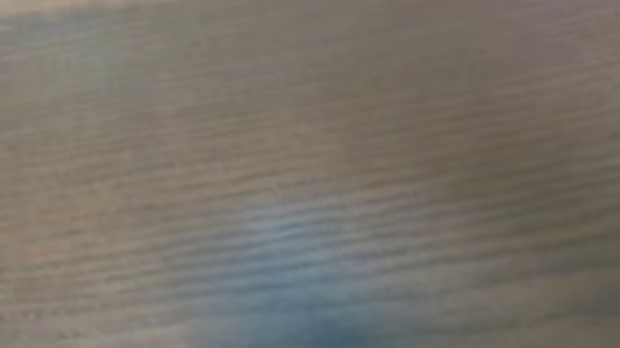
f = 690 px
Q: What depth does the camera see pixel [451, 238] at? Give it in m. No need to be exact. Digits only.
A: 0.22
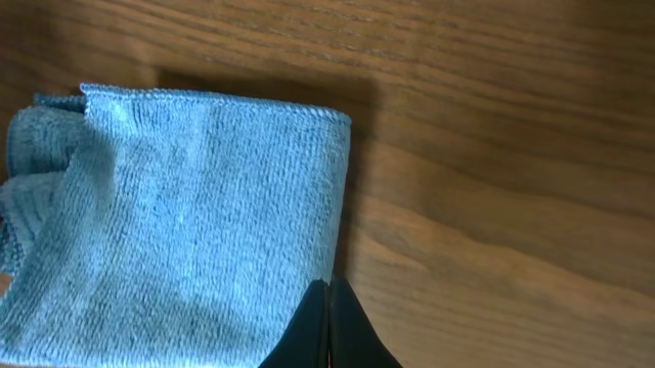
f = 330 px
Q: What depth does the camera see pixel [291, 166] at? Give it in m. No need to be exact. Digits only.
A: 0.13
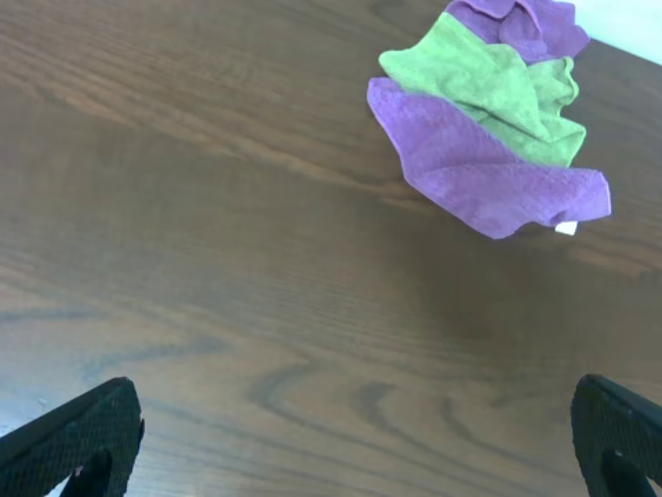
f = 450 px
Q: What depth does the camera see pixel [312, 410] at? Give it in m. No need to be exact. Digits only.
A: 0.39
